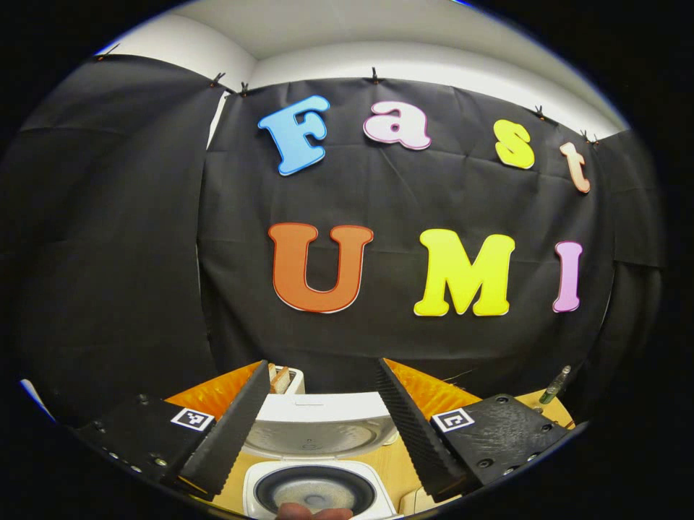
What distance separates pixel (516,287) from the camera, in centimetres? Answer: 62.1 centimetres.
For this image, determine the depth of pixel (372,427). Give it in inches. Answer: 8.3 inches.
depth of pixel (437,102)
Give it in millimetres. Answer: 617 millimetres.
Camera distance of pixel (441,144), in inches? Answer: 25.1 inches.
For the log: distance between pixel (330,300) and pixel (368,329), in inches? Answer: 6.1 inches.
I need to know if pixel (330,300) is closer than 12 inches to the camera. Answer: No.
